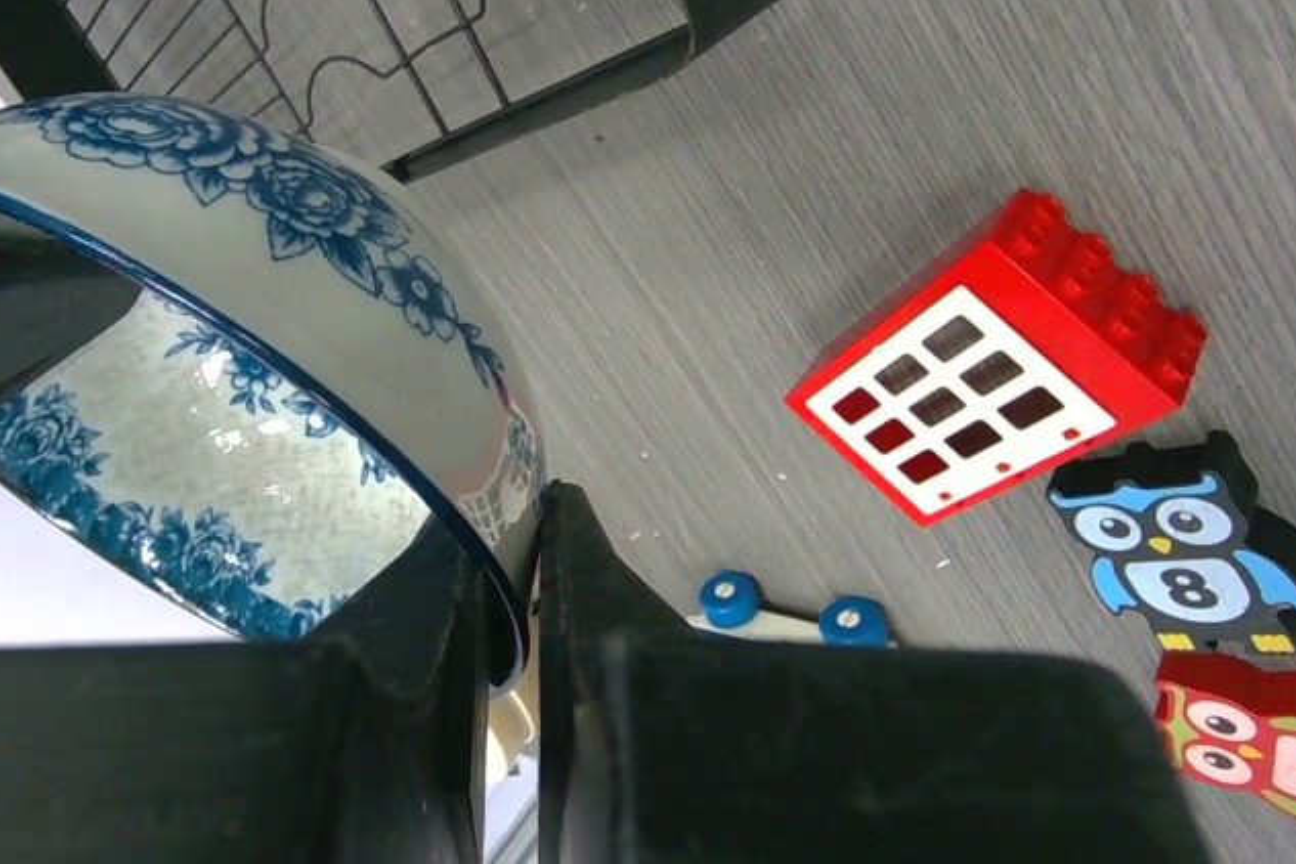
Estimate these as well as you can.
The red block located at (1020, 357) — real length, in inches? Around 3.9 inches.
I'd like to know the width of the red block located at (1020, 357). (Unit: inches) Around 2.6 inches.
What's the camera's distance to the floral blue-and-white bowl, in inches? Around 4.0 inches.
